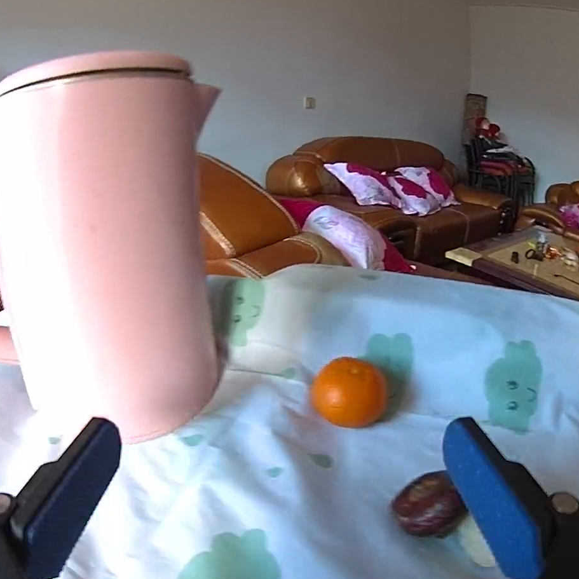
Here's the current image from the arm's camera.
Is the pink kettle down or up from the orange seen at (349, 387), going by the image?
up
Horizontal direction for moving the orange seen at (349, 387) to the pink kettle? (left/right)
left
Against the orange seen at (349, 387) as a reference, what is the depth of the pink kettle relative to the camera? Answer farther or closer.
closer
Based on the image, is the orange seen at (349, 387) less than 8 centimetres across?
yes
